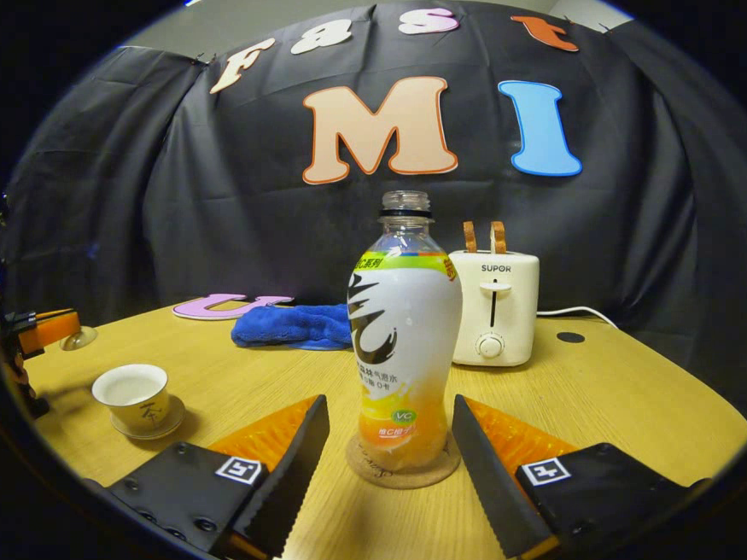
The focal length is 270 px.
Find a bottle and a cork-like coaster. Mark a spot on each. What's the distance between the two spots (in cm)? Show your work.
Bottle: at (403, 283), depth ≈ 12.5 cm
Cork-like coaster: at (415, 477), depth ≈ 15.7 cm
Difference across the image ≈ 16.4 cm
Depth difference = 15.7 − 12.5 = 3.2 cm
Total distance = √(difference across the image² + depth difference²) = √(16.4² + 3.2²) = 16.7 cm
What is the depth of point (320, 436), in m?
0.120
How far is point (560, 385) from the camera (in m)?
0.286
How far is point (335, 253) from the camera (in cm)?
69.0
